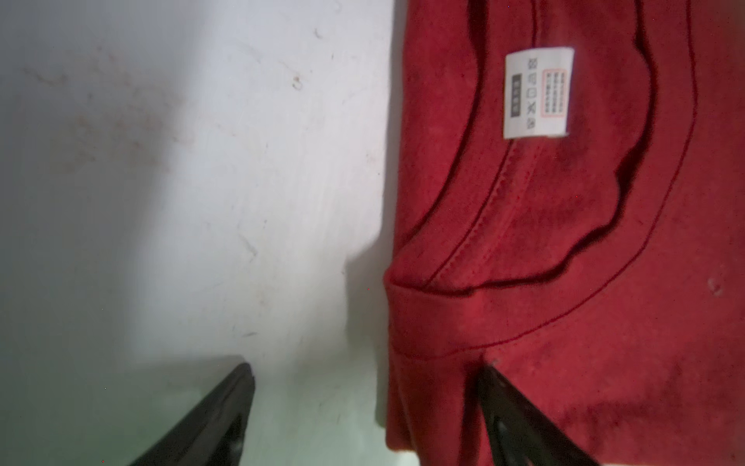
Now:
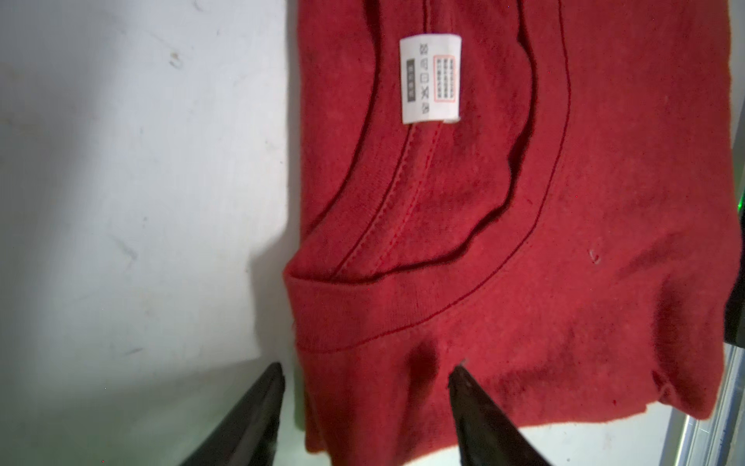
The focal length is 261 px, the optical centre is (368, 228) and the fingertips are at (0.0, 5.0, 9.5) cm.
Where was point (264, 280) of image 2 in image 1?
[357, 283]
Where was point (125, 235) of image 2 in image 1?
[249, 235]
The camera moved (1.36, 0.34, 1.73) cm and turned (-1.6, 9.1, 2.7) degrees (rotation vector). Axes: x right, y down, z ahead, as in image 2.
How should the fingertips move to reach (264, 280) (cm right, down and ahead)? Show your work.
Match in image 1: (357, 283)
Lens distortion: small
With the camera's turn undone = (357, 283) rotated by (1.6, -9.1, -2.7) degrees = (318, 278)
Parallax in x = 318 - 264 = 54 px
Pixels from centre = 318 - 368 = -50 px
Depth = (focal length * move right - pixels from centre * move ahead) / parallax = (261 * 1.36 - (-50) * 1.73) / 54 = (354.96 - (-86.5)) / 54 = 441.46 / 54 = 8.2 cm
Right of the camera = (x - centre x) * depth / focal length = (264 - 368) * 8.2 / 261 = -3.3 cm
Down from the camera = (y - centre y) * depth / focal length = (280 - 228) * 8.2 / 261 = 1.6 cm
From the fingertips = (right, down, depth) - fingertips = (-3.3, 1.6, 8.2) - (0.0, 5.0, 9.5) = (-3.3, -3.4, -1.3) cm
Would the fingertips close on that exact spot? no
